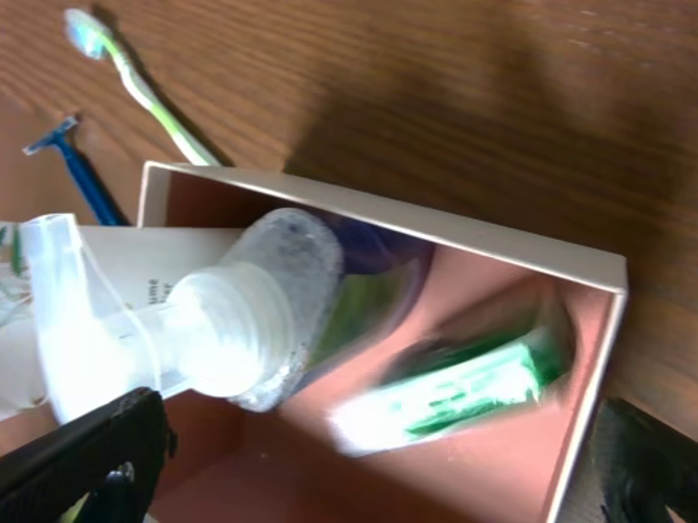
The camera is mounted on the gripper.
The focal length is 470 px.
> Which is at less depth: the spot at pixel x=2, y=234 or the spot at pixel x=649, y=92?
the spot at pixel x=2, y=234
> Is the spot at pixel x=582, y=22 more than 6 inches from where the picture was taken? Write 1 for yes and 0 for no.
1
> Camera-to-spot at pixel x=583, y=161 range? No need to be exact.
8 inches
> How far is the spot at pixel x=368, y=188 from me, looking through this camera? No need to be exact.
10 inches
